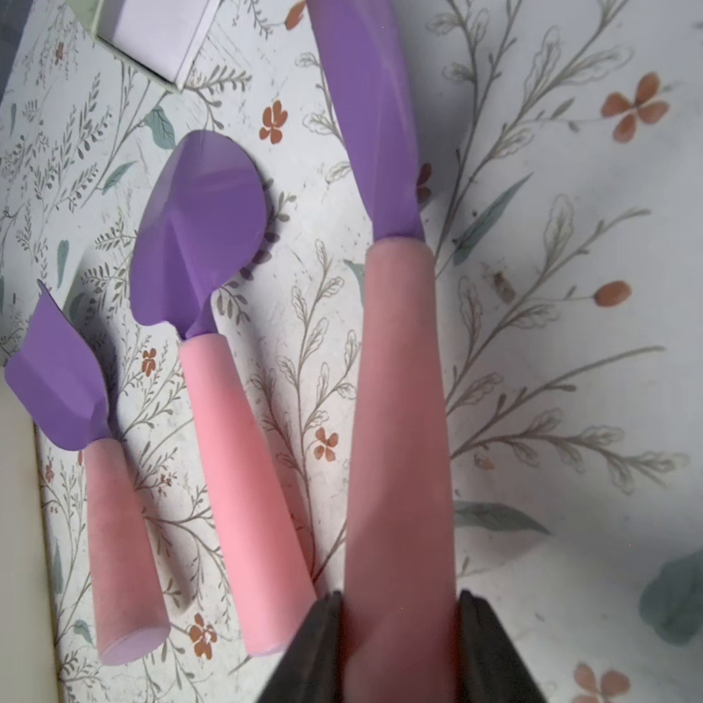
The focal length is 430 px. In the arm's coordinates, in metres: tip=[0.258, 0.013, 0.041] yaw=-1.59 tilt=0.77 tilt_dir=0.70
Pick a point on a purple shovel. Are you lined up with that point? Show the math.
Purple shovel: pixel (55, 378)
Where the gripper would land if lowered vertically: (407, 620)
Error right in the picture: about -0.263 m
Error up in the picture: about 0.060 m
Picture right, in the arm's axes = (cos(yaw), sin(yaw)) = (cos(-1.59), sin(-1.59)) = (-0.019, -1.000)
Picture up, in the arm's axes = (-sin(yaw), cos(yaw)) = (1.000, -0.019)
Move = error right * picture right + error up * picture up = -0.263 * (-0.019, -1.000) + 0.060 * (1.000, -0.019) = (0.065, 0.262) m
Goal = tip + move = (0.258, 0.013) + (0.065, 0.262) = (0.323, 0.275) m
Distance to move = sqrt(0.065^2 + 0.262^2) = 0.270 m
Lined up (within 0.02 m)? 0.270 >= 0.02, so no
